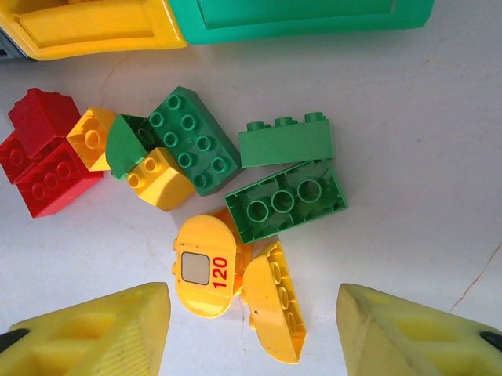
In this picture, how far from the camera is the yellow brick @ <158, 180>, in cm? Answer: 18.9 cm
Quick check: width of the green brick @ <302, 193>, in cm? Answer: 3.1 cm
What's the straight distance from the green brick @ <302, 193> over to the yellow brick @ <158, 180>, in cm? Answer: 8.8 cm
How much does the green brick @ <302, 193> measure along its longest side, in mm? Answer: 63 mm
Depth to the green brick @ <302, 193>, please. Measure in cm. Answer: 16.9 cm
